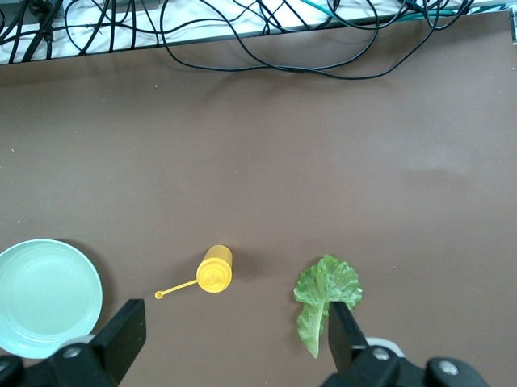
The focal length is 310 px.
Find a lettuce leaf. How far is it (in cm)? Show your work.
Pixel: (331, 280)
Edges: (298, 329), (348, 263)
Size in the image = √((348 - 298)² + (329 - 263)²) = 83 px
Physical size ≈ 14.8 cm
Depth = focal length × physical size / size in the image = 310 × 14.8 / 83 = 55.3 cm
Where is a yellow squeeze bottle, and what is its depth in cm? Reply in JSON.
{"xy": [214, 269], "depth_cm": 41.6}
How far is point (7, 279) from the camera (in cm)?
53.0
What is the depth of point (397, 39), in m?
0.596
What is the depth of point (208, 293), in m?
0.562
